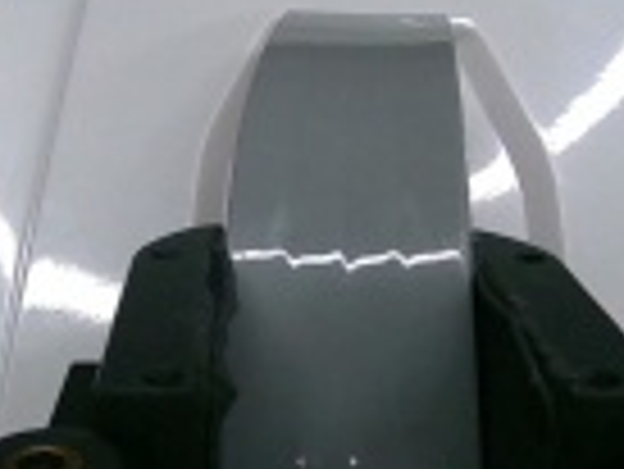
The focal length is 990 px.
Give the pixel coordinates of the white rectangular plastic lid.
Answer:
(362, 129)

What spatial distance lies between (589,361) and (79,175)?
93 mm

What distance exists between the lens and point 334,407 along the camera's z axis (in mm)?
89

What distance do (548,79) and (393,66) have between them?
61mm

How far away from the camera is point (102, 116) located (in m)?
0.159

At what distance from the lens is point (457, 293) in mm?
93

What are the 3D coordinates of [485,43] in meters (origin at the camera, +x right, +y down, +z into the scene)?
(0.029, -0.032, 0.170)

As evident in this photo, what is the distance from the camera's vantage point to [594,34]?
0.172 meters

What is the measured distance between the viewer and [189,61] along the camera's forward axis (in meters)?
0.166

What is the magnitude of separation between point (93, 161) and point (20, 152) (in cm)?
1.2

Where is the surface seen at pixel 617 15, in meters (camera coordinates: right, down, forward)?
(0.052, -0.038, 0.175)

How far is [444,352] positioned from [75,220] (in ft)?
0.234

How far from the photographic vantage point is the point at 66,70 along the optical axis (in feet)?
0.538

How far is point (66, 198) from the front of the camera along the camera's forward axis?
0.147 metres

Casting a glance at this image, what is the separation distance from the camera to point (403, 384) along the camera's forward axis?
0.090 metres
